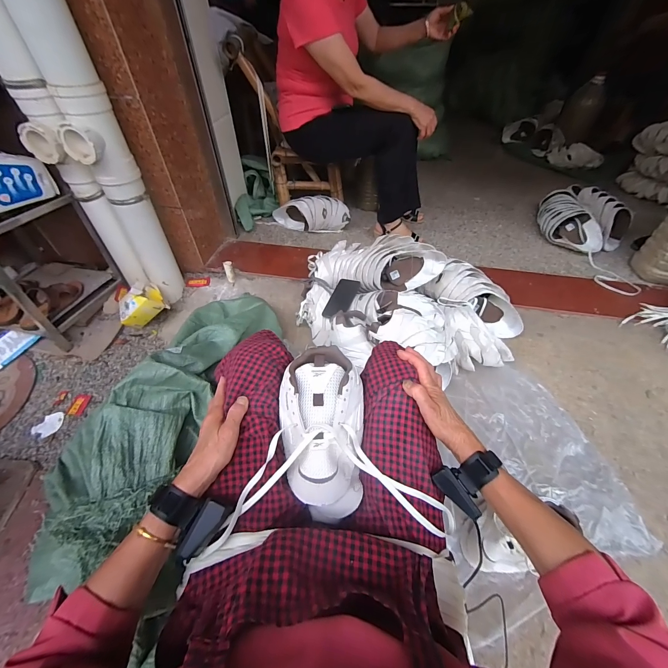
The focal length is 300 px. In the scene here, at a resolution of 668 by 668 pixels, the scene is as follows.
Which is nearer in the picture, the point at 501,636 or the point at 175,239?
the point at 501,636

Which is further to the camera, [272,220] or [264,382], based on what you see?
[272,220]

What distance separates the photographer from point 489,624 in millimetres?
608

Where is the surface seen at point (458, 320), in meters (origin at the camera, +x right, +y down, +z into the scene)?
(0.368, -0.039, 0.898)

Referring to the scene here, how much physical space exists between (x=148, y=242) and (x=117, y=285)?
0.294m

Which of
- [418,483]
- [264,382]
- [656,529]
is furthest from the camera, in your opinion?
[656,529]

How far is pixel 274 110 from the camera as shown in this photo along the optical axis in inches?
47.22

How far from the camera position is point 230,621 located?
254 millimetres

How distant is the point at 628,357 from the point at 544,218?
69.1 centimetres

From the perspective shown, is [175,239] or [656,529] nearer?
[656,529]

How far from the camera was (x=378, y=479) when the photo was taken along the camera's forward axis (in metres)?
0.419

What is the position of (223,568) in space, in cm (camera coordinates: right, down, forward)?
(-12.7, 26.9, 34.8)

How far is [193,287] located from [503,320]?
3.730ft

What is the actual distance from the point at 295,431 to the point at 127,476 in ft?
0.941

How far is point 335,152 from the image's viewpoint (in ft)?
4.160

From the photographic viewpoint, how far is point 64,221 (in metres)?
1.133

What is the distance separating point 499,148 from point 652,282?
4.648 feet

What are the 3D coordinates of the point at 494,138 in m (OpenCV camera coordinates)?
(1.118, -1.362, 2.114)

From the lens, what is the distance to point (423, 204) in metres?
1.522

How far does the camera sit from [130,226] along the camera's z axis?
0.980 meters

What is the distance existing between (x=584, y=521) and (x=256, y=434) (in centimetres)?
79.0

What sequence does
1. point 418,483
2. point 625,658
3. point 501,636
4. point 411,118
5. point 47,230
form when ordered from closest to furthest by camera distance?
1. point 625,658
2. point 418,483
3. point 501,636
4. point 411,118
5. point 47,230

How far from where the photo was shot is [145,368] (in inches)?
22.37
